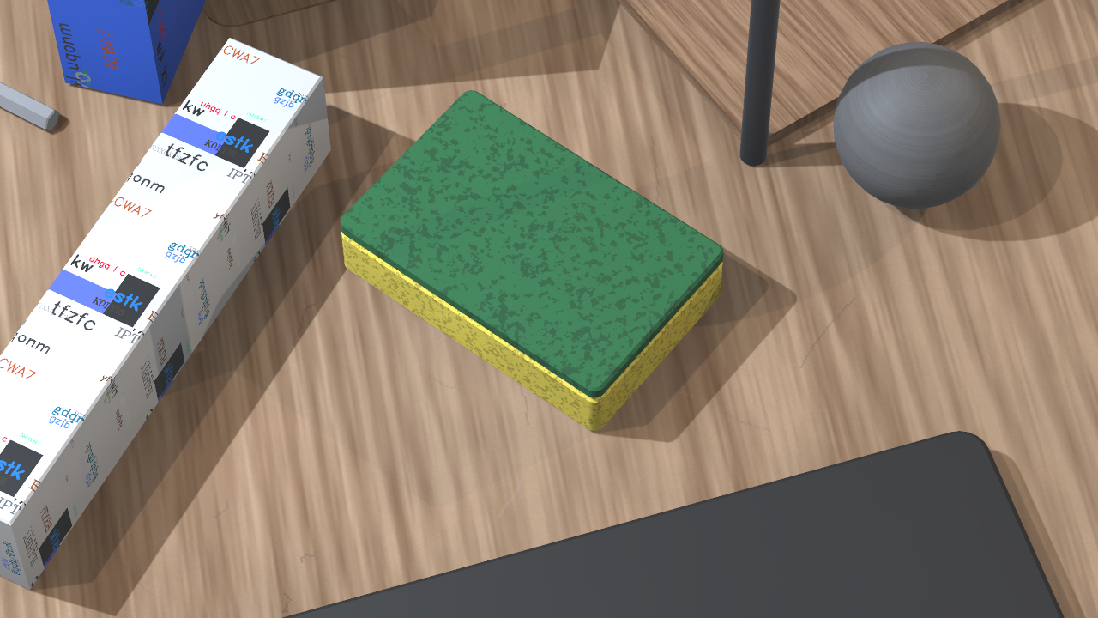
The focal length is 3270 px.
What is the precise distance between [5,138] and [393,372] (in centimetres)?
17.0

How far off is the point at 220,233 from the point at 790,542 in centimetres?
21.4

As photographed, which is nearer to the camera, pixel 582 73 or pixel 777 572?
pixel 777 572

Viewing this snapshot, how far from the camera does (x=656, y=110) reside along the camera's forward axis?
1157 millimetres

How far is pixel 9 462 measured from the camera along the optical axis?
3.379 feet

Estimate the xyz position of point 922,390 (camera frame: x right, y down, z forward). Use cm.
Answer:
(12.5, 2.7, 109.4)

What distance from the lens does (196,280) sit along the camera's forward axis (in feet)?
3.540

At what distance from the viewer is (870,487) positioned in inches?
41.74

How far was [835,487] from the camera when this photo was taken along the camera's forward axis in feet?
3.478

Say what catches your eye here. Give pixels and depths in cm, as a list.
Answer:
- sponge [532, 258]: 109.0 cm

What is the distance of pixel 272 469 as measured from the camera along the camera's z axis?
1.079 meters

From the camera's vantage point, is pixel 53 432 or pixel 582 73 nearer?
pixel 53 432

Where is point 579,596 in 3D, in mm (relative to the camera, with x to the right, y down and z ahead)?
(10, 91, 1039)

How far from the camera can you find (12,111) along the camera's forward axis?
3.783 feet

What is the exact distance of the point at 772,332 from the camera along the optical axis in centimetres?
110.7

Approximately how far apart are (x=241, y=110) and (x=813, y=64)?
0.676ft

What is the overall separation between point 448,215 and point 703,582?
156mm
